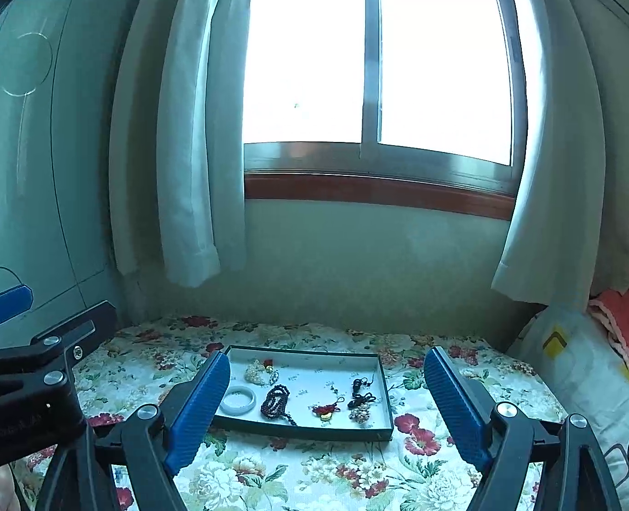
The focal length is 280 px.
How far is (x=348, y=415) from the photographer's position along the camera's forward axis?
0.43m

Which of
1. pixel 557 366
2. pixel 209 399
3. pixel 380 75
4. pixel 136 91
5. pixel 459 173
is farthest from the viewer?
pixel 459 173

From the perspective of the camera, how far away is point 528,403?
0.39 metres

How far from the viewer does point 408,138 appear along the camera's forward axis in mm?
790

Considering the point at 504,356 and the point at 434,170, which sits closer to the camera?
the point at 504,356

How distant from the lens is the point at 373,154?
2.613ft

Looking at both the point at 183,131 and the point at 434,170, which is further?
the point at 434,170

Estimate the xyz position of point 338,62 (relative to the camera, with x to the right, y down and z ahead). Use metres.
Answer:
(0.068, -0.617, 0.736)

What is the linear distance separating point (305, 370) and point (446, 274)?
0.49m

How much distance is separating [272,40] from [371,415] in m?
1.07

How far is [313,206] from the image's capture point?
2.455 feet

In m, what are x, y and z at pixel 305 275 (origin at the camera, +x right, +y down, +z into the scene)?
(-0.025, 0.056, 0.794)

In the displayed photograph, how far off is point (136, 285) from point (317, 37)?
3.436 ft

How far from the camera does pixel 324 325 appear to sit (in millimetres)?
756

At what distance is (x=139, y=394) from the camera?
1.434 ft

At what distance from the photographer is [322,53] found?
0.73m

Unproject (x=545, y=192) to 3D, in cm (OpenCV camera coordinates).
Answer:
(53.5, -16.2, 48.1)

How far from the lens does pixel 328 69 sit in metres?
0.75

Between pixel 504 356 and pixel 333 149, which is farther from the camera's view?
pixel 333 149

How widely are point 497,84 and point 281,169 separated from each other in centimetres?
81.1

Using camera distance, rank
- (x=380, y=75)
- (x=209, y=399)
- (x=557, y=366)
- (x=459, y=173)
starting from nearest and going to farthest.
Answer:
(x=209, y=399)
(x=557, y=366)
(x=380, y=75)
(x=459, y=173)

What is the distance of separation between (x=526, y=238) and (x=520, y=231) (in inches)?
0.91

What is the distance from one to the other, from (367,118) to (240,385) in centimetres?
77.7
